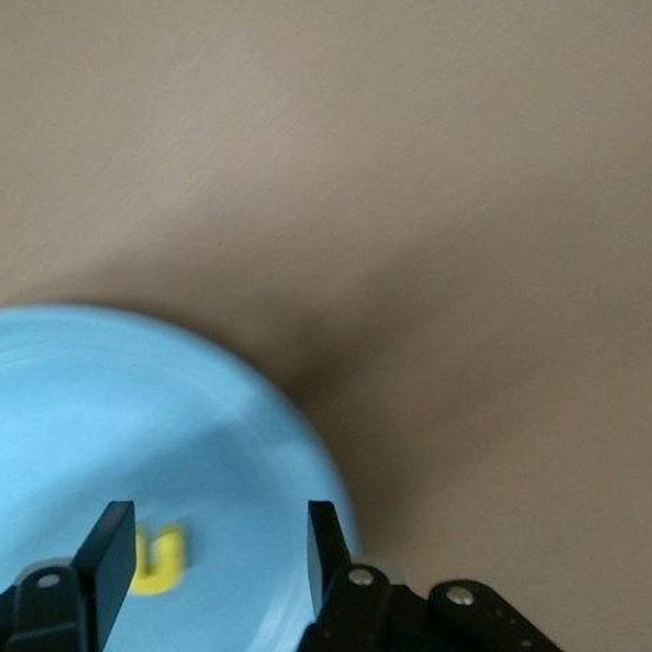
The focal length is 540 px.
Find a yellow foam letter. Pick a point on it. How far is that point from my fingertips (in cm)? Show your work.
Where the fingertips would meet: at (219, 528), depth ≈ 16.4 cm
Yellow foam letter: at (159, 560), depth ≈ 19.9 cm
Ahead = object depth - fingertip depth = 19.9 - 16.4 = 3.5 cm
Right of the fingertips ≈ -2.5 cm
Down from the fingertips ≈ 2.6 cm
Straight-line distance = sqrt(ahead^2 + right^2 + down^2) = sqrt(3.5^2 + (-2.5)^2 + 2.6^2) = 5.0 cm
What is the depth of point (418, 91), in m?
0.19
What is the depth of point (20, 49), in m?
0.18
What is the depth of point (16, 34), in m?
0.18
